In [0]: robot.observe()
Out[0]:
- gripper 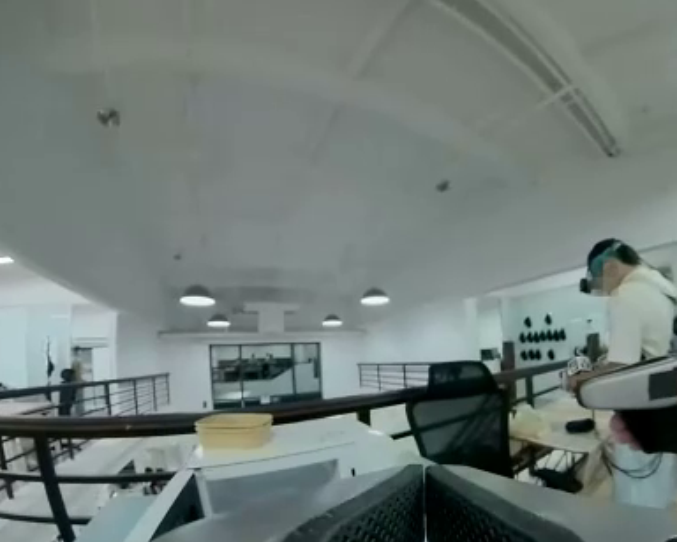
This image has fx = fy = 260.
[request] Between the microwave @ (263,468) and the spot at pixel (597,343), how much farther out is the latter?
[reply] 5.8 ft.
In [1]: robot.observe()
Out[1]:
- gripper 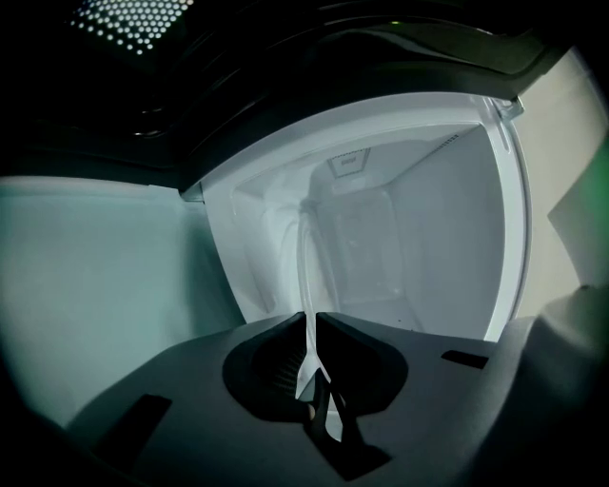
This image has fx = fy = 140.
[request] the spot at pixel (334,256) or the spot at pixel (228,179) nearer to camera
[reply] The spot at pixel (228,179).
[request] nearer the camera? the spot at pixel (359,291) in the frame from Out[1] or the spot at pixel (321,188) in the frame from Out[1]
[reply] The spot at pixel (321,188) in the frame from Out[1].
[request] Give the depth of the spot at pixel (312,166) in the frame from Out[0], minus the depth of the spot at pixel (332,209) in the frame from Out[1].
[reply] 10.0 ft.
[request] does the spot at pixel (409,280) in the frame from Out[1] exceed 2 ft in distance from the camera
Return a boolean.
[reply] False
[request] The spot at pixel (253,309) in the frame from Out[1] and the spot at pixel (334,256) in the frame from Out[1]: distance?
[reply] 0.9 ft.
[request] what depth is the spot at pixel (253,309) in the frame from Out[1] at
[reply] 0.4 ft.
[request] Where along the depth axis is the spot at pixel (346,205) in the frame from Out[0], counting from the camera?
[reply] 13.1 ft.
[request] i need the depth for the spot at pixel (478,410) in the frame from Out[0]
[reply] 3.4 ft.
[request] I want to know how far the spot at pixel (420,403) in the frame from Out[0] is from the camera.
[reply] 3.5 ft.
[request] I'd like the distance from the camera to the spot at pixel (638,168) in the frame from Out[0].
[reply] 6.4 ft.
